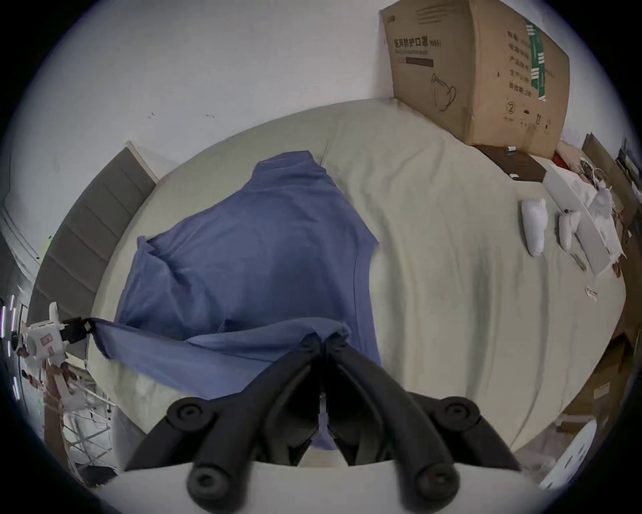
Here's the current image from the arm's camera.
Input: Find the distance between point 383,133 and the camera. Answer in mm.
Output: 421
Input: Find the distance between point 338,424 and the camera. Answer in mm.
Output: 73
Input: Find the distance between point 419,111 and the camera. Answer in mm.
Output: 513
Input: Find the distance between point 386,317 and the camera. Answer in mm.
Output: 189
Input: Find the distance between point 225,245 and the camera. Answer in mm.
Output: 305
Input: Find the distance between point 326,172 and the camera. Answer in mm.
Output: 358
